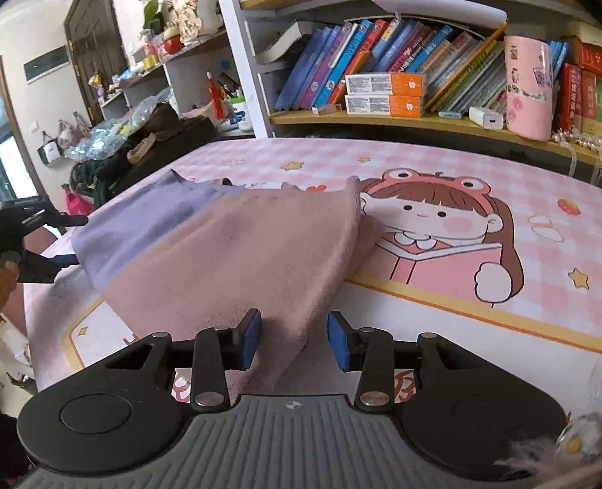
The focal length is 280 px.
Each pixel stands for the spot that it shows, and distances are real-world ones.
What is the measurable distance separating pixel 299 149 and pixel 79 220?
377 millimetres

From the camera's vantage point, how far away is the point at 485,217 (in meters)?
0.232

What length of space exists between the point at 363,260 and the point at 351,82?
38.7cm

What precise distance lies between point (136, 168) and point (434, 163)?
63.8cm

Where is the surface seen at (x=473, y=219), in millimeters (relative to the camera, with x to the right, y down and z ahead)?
(178, -31, 233)

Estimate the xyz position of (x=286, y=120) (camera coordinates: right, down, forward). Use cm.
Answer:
(-1.3, -28.7, 57.3)

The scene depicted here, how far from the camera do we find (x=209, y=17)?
46.7 cm

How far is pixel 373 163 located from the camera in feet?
1.233

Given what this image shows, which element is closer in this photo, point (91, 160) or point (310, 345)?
point (310, 345)

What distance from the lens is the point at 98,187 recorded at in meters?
0.593

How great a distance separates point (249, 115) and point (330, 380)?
0.683 meters

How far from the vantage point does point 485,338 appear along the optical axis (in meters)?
0.140

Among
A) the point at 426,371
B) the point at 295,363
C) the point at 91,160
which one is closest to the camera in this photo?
the point at 426,371

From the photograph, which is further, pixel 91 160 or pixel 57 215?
pixel 91 160

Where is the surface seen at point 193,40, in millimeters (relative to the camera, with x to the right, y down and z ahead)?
(-254, -546, 543)

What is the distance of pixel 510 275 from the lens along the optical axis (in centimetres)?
17.0

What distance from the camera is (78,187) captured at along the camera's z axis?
2.325 feet

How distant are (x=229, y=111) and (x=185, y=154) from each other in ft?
0.576

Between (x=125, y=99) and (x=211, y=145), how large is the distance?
81.3 centimetres

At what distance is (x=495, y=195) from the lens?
0.258m

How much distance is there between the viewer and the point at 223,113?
26.61 inches

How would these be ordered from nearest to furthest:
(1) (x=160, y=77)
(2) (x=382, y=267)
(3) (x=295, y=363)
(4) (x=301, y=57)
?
(3) (x=295, y=363) → (2) (x=382, y=267) → (4) (x=301, y=57) → (1) (x=160, y=77)

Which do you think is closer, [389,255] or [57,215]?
[389,255]
